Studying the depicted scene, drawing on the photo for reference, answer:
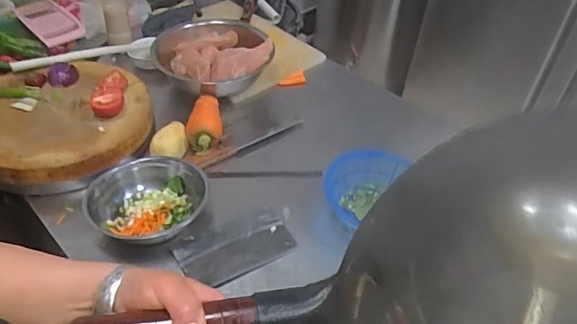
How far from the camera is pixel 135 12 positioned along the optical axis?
1305 mm

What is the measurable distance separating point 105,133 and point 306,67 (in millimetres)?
577

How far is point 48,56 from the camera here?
3.402ft

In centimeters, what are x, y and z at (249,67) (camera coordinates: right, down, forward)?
(-8.8, -21.0, 105.4)

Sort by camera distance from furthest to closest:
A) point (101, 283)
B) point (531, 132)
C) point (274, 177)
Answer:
point (531, 132), point (274, 177), point (101, 283)

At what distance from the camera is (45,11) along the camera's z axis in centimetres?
115.0

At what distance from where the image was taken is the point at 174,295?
347 mm

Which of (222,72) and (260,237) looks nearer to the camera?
(260,237)

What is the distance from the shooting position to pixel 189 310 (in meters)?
0.337

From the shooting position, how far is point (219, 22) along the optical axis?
3.972 ft

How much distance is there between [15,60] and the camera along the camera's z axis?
1051 millimetres

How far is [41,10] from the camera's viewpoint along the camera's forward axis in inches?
45.65

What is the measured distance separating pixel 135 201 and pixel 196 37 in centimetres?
48.7

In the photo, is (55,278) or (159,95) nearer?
(55,278)

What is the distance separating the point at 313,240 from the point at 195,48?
57.4 cm

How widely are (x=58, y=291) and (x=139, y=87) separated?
706mm

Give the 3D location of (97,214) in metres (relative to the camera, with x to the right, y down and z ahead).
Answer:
(-0.307, 0.084, 0.752)

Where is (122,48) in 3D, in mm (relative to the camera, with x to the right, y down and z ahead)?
(-412, -281, 1159)

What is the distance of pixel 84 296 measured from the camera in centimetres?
38.4

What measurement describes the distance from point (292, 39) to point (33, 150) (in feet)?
2.375

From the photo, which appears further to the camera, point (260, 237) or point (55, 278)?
point (260, 237)

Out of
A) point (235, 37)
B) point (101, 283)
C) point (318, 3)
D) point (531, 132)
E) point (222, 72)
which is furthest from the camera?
point (318, 3)

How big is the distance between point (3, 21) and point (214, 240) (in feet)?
2.831
